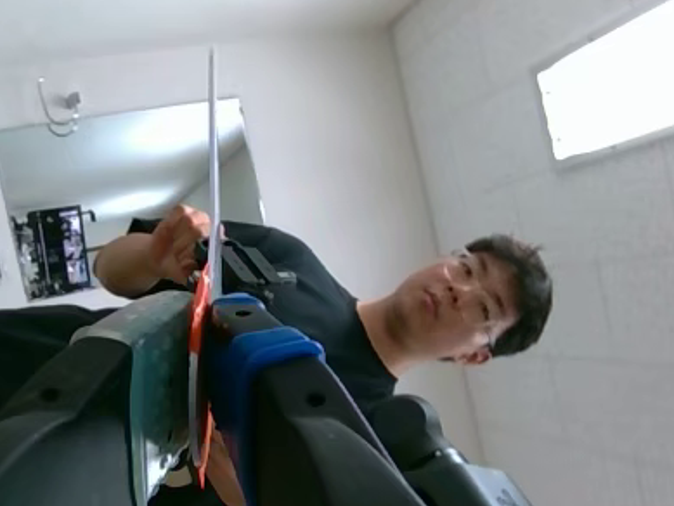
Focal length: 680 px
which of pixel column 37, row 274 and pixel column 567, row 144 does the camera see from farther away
Pixel column 37, row 274.
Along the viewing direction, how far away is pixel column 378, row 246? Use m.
2.70 metres.
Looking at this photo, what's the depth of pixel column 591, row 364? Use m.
2.14 metres.
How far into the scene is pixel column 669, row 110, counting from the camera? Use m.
1.71 metres.
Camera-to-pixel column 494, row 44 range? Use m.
2.19 metres.
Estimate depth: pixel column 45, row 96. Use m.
2.32 metres.
